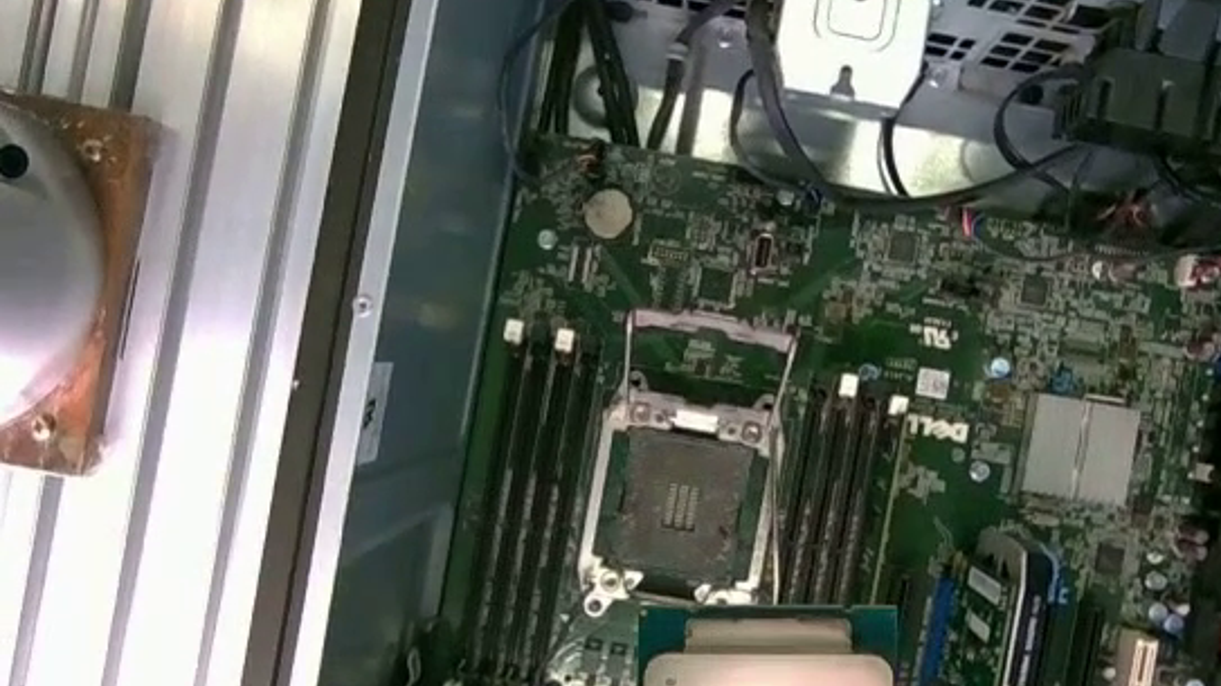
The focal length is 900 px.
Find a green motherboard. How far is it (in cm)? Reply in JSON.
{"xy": [752, 394], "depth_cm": 37.3}
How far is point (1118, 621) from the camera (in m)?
0.375
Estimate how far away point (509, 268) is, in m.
0.371
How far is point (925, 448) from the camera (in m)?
0.375
